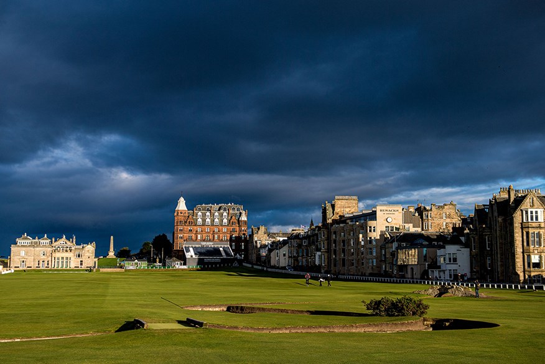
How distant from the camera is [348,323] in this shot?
30.5 meters

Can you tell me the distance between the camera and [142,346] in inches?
867

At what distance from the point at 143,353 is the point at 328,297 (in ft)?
120

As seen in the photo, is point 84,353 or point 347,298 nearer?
point 84,353

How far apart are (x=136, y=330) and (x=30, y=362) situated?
7293mm

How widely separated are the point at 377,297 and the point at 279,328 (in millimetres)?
29270

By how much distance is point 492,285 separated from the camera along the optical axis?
7975 cm

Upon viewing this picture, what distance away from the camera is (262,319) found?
33.5 m

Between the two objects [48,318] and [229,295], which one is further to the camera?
[229,295]

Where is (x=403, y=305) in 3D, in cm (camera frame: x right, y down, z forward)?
(857, 808, 3419)

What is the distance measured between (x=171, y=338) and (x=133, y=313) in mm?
12925

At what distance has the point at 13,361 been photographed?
19344mm

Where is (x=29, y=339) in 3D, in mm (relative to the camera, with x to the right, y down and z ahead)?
(-11874, 7678, 25531)

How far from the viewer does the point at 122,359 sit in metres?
19.5

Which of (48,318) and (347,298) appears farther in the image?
(347,298)

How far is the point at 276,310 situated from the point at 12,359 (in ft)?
75.1

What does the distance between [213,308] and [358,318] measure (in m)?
13.8

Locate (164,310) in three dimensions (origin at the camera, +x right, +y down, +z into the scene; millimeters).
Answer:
(-8000, 9522, 38719)

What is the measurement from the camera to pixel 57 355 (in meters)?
20.5

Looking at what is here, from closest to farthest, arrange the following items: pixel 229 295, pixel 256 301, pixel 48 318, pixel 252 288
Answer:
pixel 48 318 < pixel 256 301 < pixel 229 295 < pixel 252 288

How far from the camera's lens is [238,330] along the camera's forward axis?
1089 inches

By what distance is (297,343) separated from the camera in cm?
2378

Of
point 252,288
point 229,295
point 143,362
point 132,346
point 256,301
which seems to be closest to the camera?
point 143,362
